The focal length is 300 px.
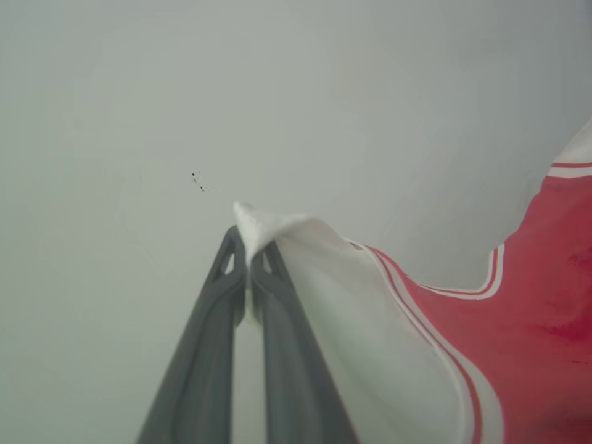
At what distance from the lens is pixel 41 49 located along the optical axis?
0.38 meters

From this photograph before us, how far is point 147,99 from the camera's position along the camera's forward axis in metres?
0.43

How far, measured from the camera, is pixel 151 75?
1.395ft

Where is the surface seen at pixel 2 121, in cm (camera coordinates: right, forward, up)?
(-42.4, 37.0, 14.6)

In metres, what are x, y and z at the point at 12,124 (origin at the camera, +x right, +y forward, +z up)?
(-0.412, 0.375, 0.142)

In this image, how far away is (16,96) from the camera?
1.224 ft

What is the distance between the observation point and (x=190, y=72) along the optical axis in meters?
0.44

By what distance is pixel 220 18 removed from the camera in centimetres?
44.7

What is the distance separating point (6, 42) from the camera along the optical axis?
14.25 inches

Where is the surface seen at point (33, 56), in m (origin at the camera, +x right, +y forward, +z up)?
(-0.381, 0.374, 0.243)

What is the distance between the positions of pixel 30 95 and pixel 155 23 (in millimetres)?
215

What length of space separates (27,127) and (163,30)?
0.819 ft

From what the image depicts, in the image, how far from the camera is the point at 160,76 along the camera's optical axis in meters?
0.43

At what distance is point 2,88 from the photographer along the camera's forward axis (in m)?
0.37

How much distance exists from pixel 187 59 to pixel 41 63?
0.704 ft
